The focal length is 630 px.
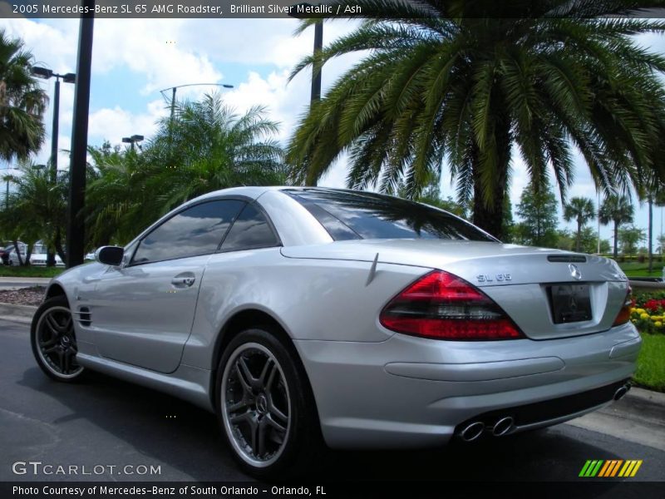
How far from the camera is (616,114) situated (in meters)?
7.95

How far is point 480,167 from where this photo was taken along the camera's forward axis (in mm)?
8203

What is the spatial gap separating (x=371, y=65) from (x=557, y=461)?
6884 millimetres

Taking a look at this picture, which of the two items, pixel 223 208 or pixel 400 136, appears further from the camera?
pixel 400 136

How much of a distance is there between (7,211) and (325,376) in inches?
789

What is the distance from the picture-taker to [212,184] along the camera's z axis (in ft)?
36.9

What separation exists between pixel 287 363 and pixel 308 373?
14cm

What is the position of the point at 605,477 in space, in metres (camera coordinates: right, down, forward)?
(1.41, 1.18, 3.23)

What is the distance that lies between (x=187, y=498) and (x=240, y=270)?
1.13 meters

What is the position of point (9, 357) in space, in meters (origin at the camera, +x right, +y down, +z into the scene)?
(-3.26, 1.09, 6.31)

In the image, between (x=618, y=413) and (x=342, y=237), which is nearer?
(x=342, y=237)

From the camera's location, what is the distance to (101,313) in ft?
14.4

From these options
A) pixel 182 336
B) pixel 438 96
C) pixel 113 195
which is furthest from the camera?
pixel 113 195

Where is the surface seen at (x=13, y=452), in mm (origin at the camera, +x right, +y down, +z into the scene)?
(-1778, 1133, 3490)

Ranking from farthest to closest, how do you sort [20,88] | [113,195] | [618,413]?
[20,88], [113,195], [618,413]

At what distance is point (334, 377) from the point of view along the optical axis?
106 inches

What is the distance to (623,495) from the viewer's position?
301cm

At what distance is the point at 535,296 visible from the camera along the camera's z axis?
2725mm

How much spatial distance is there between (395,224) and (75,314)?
2.66 meters

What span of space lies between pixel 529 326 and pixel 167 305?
6.92 feet

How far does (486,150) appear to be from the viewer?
8.02m

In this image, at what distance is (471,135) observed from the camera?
320 inches
